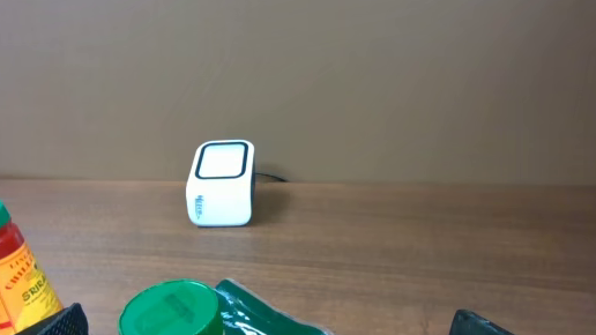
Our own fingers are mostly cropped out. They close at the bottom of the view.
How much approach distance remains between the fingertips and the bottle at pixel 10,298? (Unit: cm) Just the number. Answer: 14.0
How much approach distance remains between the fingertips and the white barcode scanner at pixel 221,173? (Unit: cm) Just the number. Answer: 41.3
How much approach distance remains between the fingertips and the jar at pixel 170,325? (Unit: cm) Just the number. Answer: 10.3
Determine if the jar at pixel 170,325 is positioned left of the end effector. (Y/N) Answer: Y
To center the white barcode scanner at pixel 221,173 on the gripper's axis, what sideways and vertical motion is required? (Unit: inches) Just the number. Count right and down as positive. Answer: [-2.7, 5.0]
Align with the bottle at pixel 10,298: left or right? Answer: left
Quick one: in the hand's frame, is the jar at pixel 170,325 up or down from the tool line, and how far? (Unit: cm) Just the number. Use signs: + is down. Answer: 10.2
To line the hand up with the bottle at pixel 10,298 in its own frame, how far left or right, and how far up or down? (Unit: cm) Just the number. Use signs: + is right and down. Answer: [-18.8, 11.3]
